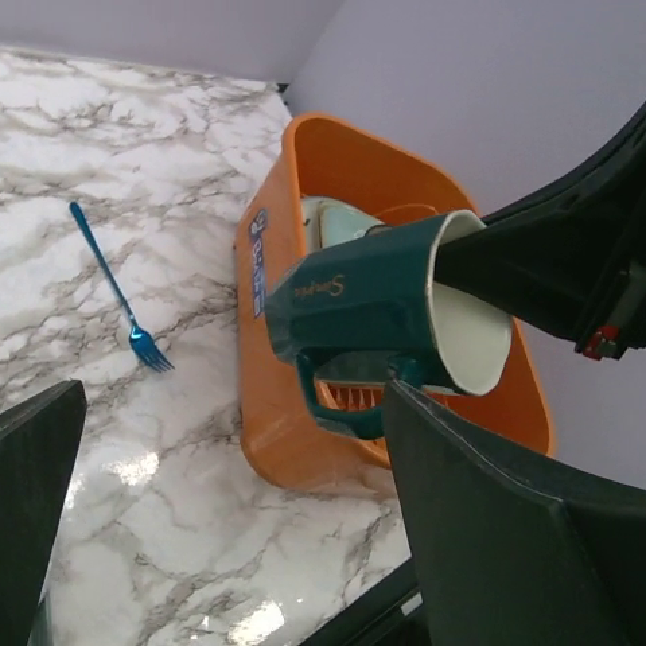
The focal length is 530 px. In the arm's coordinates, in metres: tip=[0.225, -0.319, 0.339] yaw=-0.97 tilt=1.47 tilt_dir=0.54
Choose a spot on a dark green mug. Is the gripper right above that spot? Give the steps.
Dark green mug: at (361, 306)
Where the gripper would land: (33, 567)
Offset right in the picture: about 0.075 m
Offset up in the picture: about 0.072 m
Picture right, in the arm's axes = (cos(yaw), sin(yaw)) = (cos(-0.97), sin(-0.97)) = (0.565, -0.825)
Picture up, in the arm's axes = (-sin(yaw), cos(yaw)) = (0.825, 0.565)
Move = offset right * picture right + offset up * picture up = 0.075 * (0.565, -0.825) + 0.072 * (0.825, 0.565) = (0.102, -0.021) m
New position = tip + move = (0.225, -0.319) + (0.102, -0.021) = (0.327, -0.340) m
Distance to move = sqrt(0.102^2 + (-0.021)^2) = 0.104 m
Lined up (within 0.02 m)? 0.104 >= 0.02, so no
